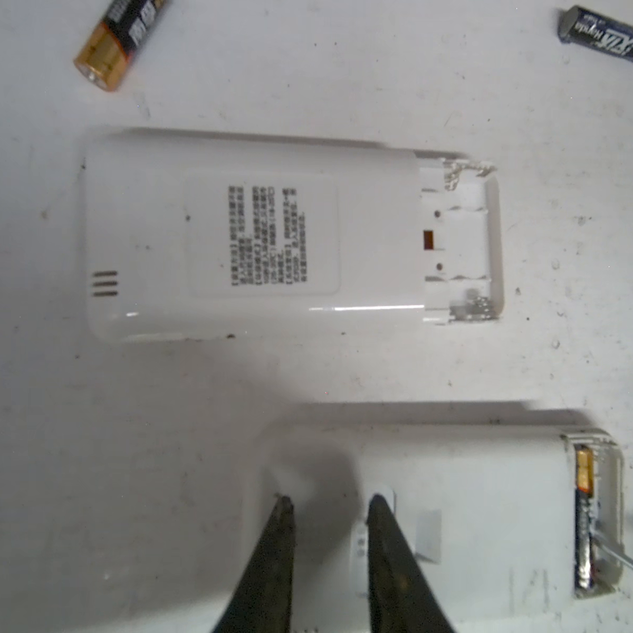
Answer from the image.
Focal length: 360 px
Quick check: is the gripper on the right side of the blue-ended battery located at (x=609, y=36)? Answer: No.
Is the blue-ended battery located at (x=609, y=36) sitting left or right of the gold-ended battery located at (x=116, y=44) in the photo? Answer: right
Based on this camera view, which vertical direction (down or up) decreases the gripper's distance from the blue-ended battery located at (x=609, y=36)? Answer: up
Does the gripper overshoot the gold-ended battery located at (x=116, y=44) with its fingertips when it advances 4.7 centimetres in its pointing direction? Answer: No.
